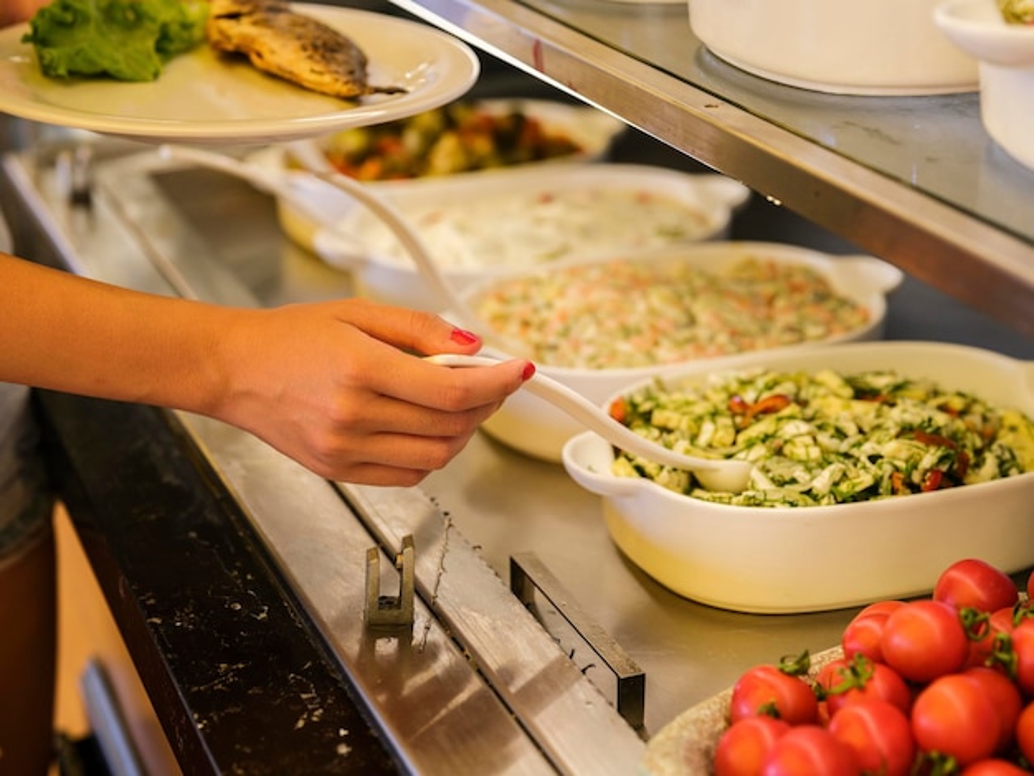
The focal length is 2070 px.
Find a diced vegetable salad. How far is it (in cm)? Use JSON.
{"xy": [664, 312], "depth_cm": 141.2}
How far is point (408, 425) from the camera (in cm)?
104.1
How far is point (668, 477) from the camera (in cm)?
116.6
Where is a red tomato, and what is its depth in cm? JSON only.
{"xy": [861, 684], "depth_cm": 95.3}
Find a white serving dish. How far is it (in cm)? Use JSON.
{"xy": [512, 187], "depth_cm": 171.0}
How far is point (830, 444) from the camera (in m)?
1.170
